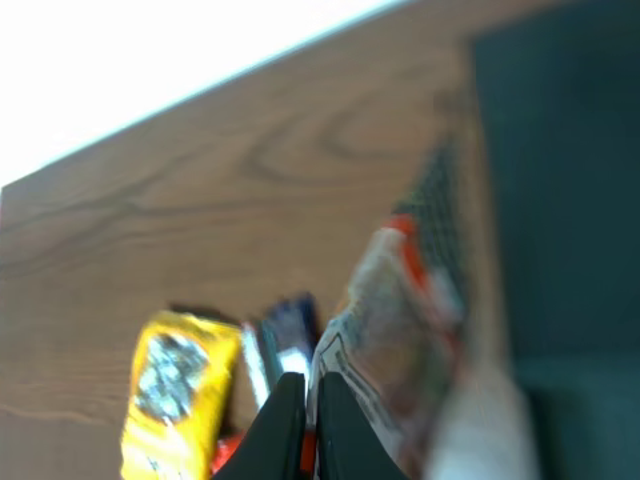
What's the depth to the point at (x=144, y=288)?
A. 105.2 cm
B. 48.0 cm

B. 48.0 cm

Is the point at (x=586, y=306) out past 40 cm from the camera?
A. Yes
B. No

B. No

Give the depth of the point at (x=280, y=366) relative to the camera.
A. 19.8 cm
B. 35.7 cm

B. 35.7 cm

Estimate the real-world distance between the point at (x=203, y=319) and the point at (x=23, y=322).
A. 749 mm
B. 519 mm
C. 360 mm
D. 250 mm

C. 360 mm

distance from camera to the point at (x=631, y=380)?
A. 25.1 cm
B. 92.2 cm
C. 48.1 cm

A. 25.1 cm

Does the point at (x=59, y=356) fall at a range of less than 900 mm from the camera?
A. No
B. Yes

B. Yes

